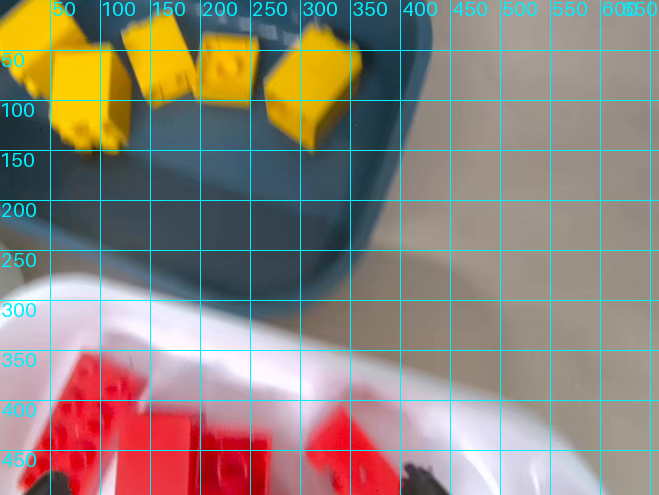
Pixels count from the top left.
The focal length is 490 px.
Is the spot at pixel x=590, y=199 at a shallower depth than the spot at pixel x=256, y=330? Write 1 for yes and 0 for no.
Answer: 0
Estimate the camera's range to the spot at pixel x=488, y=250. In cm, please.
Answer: 26.1cm
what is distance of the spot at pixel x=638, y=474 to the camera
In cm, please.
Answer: 24.4cm
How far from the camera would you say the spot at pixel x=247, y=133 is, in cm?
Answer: 26.6cm
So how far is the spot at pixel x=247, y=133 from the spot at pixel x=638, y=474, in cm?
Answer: 23.0cm
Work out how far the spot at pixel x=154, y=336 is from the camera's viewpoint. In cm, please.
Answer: 23.9cm
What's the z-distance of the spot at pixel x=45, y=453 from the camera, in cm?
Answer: 20.8cm
